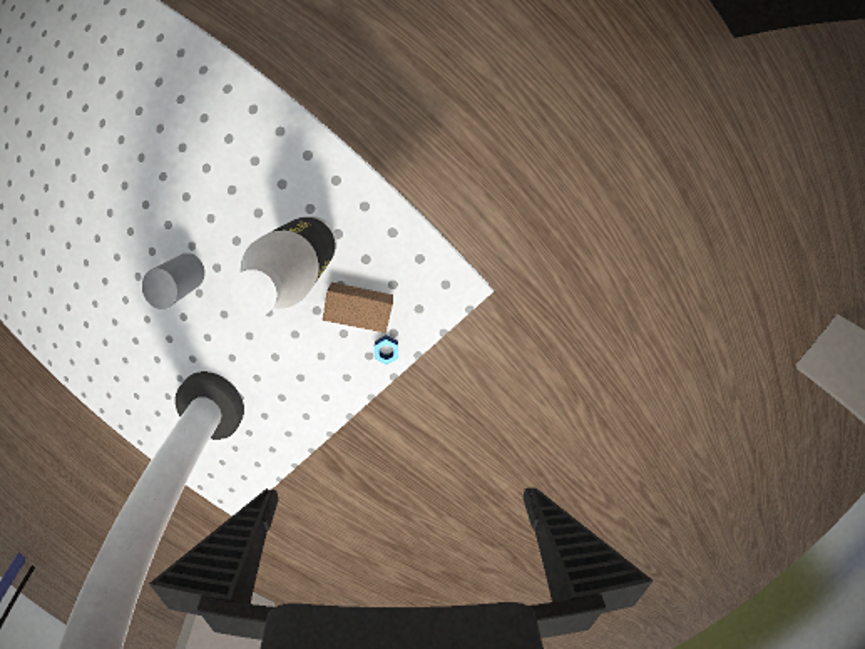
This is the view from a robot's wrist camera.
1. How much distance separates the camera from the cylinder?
0.328 meters
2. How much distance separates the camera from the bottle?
0.250 meters
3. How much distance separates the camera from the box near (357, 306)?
0.382 meters
